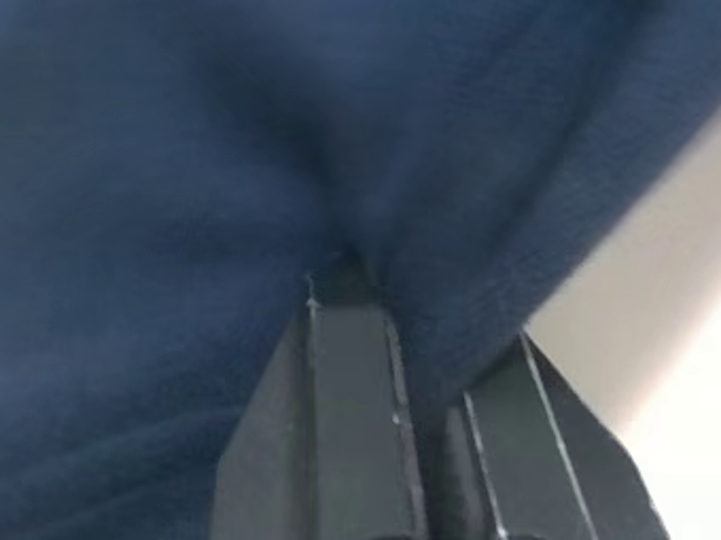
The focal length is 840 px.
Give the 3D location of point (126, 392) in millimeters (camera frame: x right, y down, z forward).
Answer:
(-27, 14, 96)

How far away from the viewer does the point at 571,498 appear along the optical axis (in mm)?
64

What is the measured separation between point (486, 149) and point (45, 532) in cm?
6.6

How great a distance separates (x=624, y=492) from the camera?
64 mm

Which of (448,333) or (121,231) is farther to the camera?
(121,231)

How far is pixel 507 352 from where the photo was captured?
0.071 metres

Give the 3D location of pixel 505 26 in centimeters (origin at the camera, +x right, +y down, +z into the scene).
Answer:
(1.4, -2.4, 8.1)

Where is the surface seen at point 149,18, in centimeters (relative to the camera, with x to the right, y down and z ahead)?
(-2.7, -3.3, 10.4)

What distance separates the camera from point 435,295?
75mm

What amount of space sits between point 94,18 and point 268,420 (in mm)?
66

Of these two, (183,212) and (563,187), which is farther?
(183,212)

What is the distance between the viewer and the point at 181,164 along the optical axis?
101mm

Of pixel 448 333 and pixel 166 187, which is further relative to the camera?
pixel 166 187

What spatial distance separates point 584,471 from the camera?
2.57 inches

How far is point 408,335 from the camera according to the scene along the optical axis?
74 mm

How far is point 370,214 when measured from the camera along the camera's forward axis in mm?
85

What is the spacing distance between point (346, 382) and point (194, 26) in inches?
2.14

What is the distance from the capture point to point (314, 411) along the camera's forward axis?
0.221ft

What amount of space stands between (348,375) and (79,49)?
0.065m

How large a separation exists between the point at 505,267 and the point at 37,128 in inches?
2.76
